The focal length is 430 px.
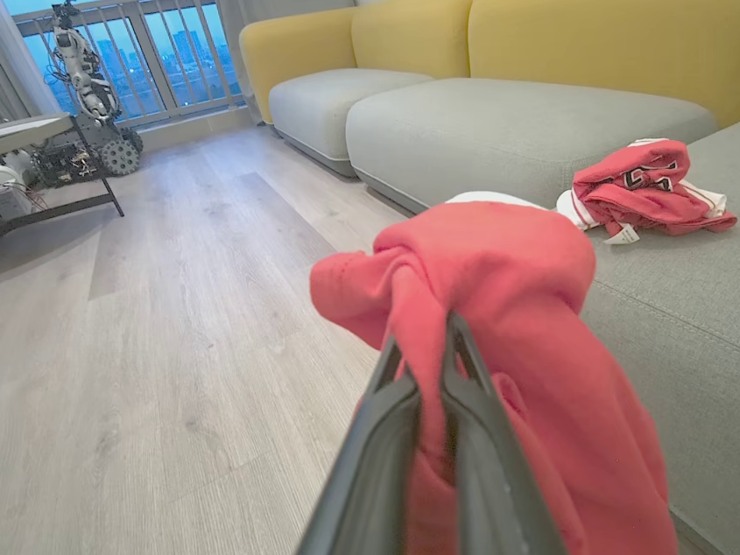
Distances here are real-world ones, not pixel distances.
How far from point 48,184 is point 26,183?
0.11m

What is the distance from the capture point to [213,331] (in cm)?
115.6

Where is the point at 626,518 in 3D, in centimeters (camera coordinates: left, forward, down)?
(-7.2, 11.1, 6.9)

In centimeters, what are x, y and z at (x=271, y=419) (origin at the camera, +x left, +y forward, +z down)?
(18.5, 85.1, 27.0)

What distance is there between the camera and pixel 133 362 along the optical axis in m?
1.11

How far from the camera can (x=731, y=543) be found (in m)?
0.37

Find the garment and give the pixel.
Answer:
[515, 321]

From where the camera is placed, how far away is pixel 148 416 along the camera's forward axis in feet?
3.09

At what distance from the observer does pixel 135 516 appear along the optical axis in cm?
74.1

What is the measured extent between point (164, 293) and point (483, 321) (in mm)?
1437

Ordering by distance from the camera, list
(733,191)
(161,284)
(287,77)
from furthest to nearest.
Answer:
(287,77) > (161,284) > (733,191)

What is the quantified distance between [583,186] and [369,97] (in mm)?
1258

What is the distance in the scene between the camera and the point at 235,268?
1.44 metres

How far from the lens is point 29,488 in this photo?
0.85 metres

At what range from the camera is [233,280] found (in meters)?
1.37

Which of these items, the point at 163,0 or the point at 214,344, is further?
the point at 163,0

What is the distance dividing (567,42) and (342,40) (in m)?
1.74

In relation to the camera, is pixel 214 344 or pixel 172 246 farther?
pixel 172 246
